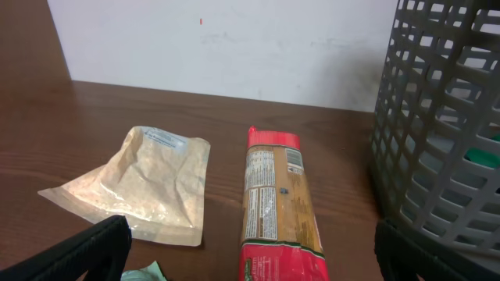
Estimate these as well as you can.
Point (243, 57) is 9.8 centimeters above the table.
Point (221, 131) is 0.0 centimeters above the table.
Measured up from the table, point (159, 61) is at 7.1 centimeters.
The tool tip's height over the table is 16.8 centimeters.
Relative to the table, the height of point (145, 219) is 1.9 centimeters.
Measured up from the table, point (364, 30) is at 17.7 centimeters.
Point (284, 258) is 3.8 centimeters above the table.
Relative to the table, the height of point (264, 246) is 3.7 centimeters.
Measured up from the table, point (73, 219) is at 0.0 centimeters.
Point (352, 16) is 20.0 centimeters above the table.
